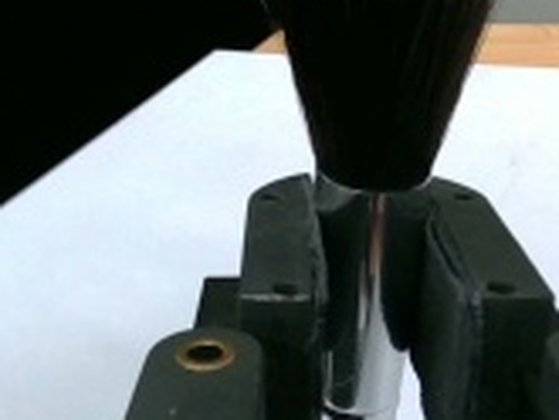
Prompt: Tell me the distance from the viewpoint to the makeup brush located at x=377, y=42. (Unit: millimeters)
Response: Its depth is about 74 millimeters.

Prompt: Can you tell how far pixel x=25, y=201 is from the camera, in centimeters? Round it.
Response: It's about 56 centimeters away.

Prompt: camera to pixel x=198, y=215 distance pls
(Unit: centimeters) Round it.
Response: Depth: 46 centimeters.

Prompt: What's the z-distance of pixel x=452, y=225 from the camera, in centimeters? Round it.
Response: Depth: 9 centimeters.

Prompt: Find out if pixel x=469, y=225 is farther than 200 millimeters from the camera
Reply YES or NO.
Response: NO

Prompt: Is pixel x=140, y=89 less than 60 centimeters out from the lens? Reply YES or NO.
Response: NO

